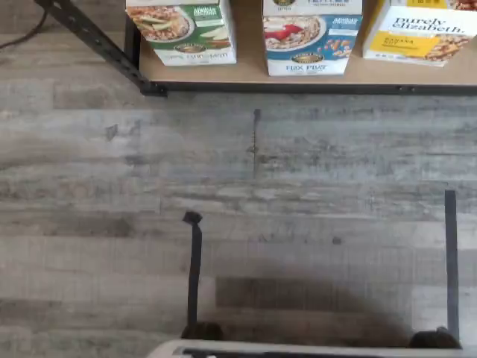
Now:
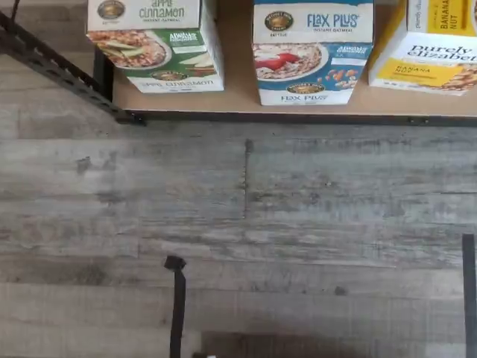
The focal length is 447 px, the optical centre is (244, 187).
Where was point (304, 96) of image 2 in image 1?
[306, 66]
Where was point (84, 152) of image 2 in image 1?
[112, 121]
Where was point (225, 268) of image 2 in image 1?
[236, 222]
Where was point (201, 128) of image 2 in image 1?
[215, 99]
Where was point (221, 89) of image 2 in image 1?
[234, 61]
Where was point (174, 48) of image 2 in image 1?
[197, 22]
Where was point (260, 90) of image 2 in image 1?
[268, 61]
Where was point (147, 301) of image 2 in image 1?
[169, 251]
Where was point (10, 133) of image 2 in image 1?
[46, 104]
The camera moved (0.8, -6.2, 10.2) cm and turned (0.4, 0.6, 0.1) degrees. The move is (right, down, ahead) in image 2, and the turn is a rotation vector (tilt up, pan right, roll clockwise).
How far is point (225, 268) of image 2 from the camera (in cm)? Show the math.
Same point in image 1: (236, 222)
Lens distortion: small
Without the rotation = (236, 222) rotated by (-0.4, -0.6, -0.1) degrees = (231, 225)
Parallax in y = 225 - 268 = -43 px
Pixels from centre = 225 - 187 = 38 px
Depth = (focal length * move down - pixels from centre * move ahead) / parallax = (447 * (-6.2) - 38 * 10.2) / (-43) = (-2771.4 - 387.6) / (-43) = -3159 / (-43) = 73.5 cm
